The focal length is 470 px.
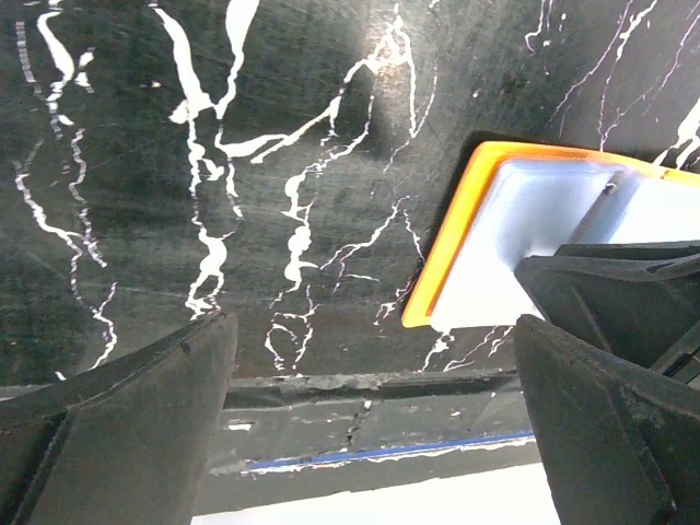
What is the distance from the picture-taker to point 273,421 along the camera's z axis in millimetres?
284

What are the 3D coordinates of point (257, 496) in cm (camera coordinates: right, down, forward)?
(-6.4, 16.4, 33.2)

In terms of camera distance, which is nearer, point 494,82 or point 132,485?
point 132,485

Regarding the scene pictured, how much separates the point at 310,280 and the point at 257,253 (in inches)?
1.12

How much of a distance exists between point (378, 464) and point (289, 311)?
0.188 meters

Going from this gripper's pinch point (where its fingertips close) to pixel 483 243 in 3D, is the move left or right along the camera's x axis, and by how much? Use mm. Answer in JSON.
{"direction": "right", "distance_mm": 53}

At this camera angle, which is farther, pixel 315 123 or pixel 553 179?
pixel 553 179

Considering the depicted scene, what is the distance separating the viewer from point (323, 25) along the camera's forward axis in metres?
0.142

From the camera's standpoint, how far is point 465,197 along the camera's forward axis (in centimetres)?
19.0

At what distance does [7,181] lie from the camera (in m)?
0.151

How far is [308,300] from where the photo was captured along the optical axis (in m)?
0.218

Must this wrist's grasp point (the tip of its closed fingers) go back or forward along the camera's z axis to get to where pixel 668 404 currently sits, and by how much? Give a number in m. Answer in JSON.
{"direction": "back", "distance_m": 0.075}

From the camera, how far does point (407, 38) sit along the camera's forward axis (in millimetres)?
150

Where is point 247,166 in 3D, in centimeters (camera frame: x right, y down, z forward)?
(-3.5, -3.3, 16.7)

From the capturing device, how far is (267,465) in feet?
1.022

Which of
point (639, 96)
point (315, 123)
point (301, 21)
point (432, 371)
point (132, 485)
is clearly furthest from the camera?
point (432, 371)

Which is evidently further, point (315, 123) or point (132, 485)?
point (315, 123)

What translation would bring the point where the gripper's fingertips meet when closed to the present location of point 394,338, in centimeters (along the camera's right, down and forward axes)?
(1.7, 2.2, 10.4)

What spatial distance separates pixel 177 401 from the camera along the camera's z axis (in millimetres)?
112

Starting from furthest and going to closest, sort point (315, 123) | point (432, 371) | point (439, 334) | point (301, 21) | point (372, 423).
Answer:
1. point (372, 423)
2. point (432, 371)
3. point (439, 334)
4. point (315, 123)
5. point (301, 21)

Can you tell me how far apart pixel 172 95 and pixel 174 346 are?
78mm

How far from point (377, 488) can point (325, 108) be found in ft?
1.057

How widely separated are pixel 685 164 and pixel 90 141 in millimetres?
252

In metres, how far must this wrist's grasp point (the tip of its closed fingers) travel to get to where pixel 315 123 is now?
0.070

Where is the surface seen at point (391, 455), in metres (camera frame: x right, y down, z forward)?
(0.031, 0.142, 0.345)

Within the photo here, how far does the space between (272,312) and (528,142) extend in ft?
0.433

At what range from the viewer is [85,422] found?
0.078 meters
